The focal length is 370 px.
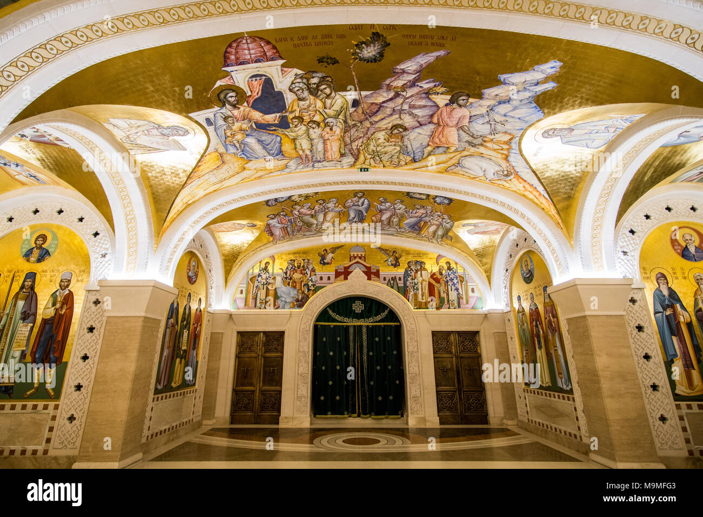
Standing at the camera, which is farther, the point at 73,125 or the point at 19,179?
the point at 19,179

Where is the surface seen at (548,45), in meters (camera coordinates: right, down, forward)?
(2.03, -2.19, 3.76)

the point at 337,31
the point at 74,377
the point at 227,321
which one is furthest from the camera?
the point at 227,321

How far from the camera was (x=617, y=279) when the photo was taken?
19.9 feet

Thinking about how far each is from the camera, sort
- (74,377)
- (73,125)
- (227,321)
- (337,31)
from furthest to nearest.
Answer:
1. (227,321)
2. (74,377)
3. (73,125)
4. (337,31)

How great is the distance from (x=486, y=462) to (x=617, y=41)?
5654mm

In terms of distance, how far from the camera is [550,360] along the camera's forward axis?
740cm

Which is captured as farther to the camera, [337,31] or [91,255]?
[91,255]

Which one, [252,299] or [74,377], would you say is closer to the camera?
[74,377]

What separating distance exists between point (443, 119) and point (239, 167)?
3389 millimetres

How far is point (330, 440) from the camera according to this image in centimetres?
743

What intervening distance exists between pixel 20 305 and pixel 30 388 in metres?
1.46

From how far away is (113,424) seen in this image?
18.2ft

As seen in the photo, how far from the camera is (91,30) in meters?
3.34

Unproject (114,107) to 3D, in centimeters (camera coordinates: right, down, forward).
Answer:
(-293, -187, 452)

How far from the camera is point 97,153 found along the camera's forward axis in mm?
5426

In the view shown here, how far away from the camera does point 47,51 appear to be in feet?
10.8

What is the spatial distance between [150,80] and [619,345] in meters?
7.61

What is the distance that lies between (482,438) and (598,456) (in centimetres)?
232

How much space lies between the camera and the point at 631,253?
6.58 m

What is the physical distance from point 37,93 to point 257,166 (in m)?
3.14

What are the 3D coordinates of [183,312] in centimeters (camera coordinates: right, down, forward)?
(-364, 117, 789)

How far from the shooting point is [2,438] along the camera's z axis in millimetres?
5926
